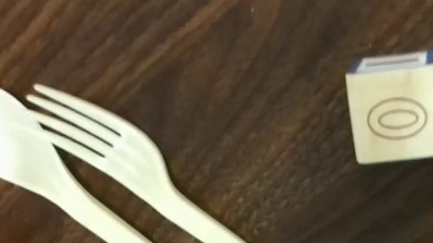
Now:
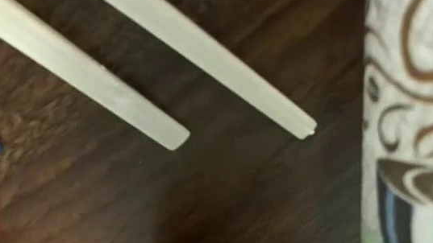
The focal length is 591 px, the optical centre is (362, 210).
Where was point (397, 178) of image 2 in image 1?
moved
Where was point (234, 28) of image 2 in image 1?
out of view
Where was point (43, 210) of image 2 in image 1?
out of view
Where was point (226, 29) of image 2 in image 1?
out of view
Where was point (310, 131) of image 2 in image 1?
out of view
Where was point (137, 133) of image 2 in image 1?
out of view
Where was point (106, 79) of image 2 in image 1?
out of view
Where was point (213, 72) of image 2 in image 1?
out of view
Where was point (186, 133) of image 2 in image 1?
out of view
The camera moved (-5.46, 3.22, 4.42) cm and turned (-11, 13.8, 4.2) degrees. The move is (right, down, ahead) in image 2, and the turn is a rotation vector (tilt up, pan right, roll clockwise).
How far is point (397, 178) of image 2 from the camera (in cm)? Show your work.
Same point in image 1: it moved, so can't triangulate
Depth ≈ 9.8 cm
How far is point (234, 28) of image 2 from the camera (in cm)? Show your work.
Same point in image 1: out of view, so can't triangulate
Depth ≈ 19.2 cm
